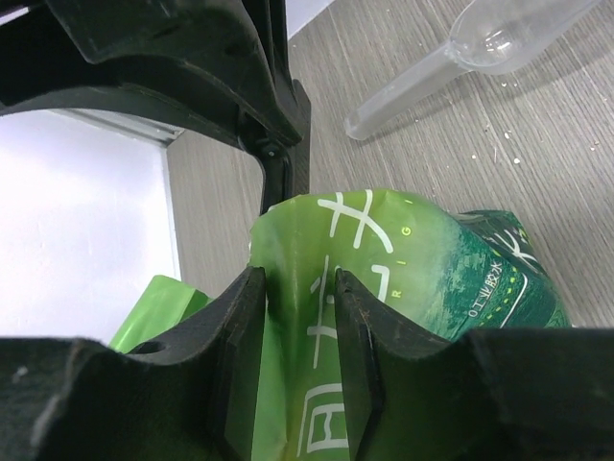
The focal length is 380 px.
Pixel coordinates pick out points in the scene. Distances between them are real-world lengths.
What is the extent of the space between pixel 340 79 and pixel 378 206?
27.5 cm

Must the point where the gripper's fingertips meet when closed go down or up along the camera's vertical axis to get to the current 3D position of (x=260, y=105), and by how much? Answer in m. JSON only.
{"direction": "up", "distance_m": 0.061}

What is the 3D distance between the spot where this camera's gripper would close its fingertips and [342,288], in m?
0.034

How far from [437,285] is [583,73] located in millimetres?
211

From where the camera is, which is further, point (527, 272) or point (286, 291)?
point (527, 272)

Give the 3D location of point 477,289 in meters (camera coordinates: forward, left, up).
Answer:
(0.161, -0.073, -0.024)

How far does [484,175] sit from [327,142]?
0.522 feet

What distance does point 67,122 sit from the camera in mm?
514

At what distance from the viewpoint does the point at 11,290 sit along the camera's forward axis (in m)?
0.398

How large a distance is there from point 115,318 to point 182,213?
0.162 m

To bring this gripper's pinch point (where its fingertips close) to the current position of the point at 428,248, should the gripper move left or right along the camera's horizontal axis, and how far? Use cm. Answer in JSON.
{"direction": "right", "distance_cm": 5.4}

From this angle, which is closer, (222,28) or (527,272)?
(222,28)

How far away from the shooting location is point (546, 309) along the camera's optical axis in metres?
0.179

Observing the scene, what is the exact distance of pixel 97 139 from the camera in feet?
1.763

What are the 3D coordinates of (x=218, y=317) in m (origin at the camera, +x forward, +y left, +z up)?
(0.092, 0.022, -0.021)

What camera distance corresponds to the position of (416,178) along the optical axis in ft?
1.052

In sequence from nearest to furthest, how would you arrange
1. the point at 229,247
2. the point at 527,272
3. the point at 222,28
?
the point at 222,28, the point at 527,272, the point at 229,247

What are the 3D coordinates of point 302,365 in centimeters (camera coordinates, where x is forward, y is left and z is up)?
(13.4, 0.2, -4.7)

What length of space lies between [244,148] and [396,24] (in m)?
0.276

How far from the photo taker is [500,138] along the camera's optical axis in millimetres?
283

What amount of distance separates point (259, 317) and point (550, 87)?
27.2 centimetres

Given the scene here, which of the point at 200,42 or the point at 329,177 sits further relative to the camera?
the point at 329,177

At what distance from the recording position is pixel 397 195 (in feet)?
0.514

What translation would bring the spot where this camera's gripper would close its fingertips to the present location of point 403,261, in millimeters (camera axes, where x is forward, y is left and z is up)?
(6, -43, 6)

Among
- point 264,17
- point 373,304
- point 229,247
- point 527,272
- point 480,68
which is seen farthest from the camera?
point 229,247

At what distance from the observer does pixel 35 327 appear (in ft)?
1.319

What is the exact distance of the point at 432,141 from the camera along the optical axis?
31.6cm
